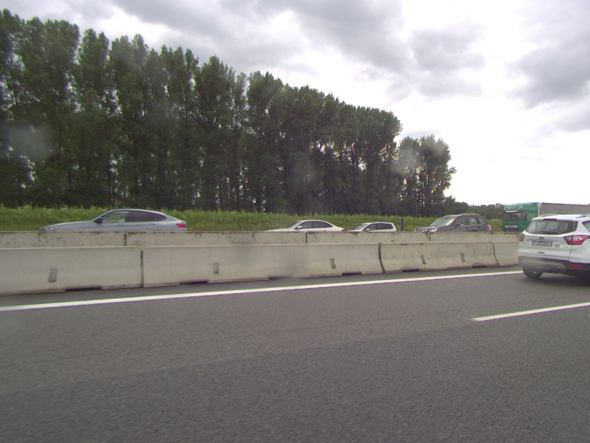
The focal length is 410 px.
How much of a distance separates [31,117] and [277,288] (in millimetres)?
83231

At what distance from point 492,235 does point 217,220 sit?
139 feet

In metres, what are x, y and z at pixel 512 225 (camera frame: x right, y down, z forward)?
(4.67, 0.08, 8.42)

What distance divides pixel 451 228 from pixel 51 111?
8028cm

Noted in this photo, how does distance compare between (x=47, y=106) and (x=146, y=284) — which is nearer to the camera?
(x=146, y=284)

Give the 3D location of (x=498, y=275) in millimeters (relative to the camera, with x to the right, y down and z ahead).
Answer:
(5057, 1303, 9839)

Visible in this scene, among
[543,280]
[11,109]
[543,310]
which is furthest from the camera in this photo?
[11,109]

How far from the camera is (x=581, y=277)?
32.1 ft

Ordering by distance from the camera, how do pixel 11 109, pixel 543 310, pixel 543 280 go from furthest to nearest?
pixel 11 109, pixel 543 280, pixel 543 310

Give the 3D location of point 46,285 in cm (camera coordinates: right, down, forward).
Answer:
(-452, 113, 797)

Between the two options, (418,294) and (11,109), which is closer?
(418,294)

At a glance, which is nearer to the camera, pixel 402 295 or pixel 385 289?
pixel 402 295

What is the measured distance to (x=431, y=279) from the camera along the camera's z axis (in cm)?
959

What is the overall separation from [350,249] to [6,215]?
41228 mm

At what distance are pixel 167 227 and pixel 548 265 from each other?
10629 mm

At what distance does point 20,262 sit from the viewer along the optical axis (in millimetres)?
7971

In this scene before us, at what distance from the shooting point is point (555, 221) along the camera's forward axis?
30.0 ft

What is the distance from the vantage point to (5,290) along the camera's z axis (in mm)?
7741

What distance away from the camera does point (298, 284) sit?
28.3ft

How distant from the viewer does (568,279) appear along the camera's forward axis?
9.30 meters

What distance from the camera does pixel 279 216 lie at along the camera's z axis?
52.7m

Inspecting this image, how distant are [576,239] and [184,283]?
28.8 ft

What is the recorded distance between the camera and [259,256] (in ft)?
32.3
